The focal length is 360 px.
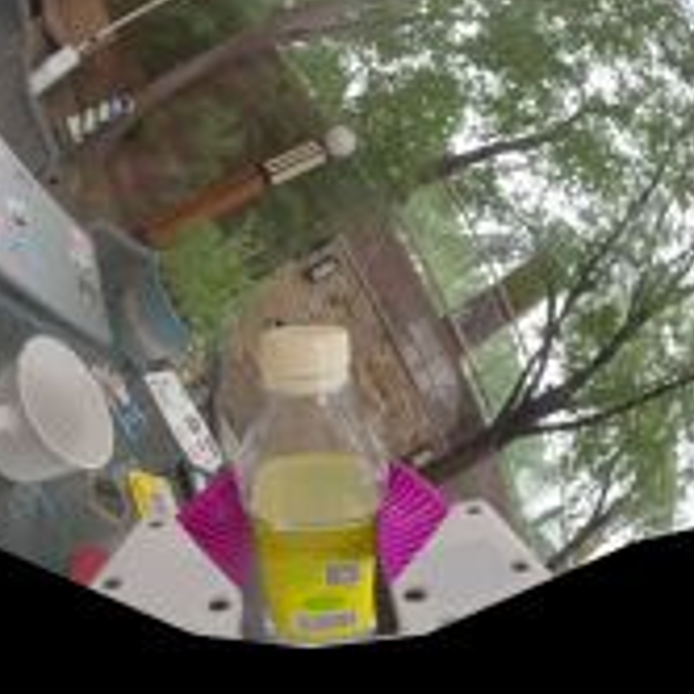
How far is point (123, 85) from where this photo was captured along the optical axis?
2.191 meters

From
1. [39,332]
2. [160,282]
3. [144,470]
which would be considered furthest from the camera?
[160,282]

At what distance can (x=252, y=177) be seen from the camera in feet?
7.061

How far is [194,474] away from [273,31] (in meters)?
3.263

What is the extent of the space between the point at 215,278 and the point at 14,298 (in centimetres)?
30.7

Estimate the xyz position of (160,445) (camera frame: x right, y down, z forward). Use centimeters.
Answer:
(-26.8, 15.0, 47.3)

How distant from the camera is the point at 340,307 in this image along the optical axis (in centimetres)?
318.0

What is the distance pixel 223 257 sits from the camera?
524 mm

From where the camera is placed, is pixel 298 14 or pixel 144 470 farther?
pixel 298 14

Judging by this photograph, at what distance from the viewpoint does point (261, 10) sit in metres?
2.087

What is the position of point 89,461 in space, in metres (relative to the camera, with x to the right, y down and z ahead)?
(-0.156, 0.076, 0.177)

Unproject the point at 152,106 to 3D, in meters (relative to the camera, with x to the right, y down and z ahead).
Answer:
(-1.625, -2.037, 2.278)

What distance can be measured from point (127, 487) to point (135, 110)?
3237 millimetres

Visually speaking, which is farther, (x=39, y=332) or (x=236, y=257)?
(x=236, y=257)

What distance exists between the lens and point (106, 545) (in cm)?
23.6

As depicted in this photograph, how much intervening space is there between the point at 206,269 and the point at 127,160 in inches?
116.48

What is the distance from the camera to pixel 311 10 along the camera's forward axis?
2046 millimetres

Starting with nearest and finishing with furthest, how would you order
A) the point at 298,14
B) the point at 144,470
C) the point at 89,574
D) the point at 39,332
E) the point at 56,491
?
the point at 89,574, the point at 56,491, the point at 39,332, the point at 144,470, the point at 298,14

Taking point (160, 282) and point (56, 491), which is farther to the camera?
point (160, 282)

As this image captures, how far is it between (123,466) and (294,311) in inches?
111.32

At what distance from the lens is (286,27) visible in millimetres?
2133

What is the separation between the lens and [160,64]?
7.215ft

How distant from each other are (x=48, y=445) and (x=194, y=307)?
1.286ft
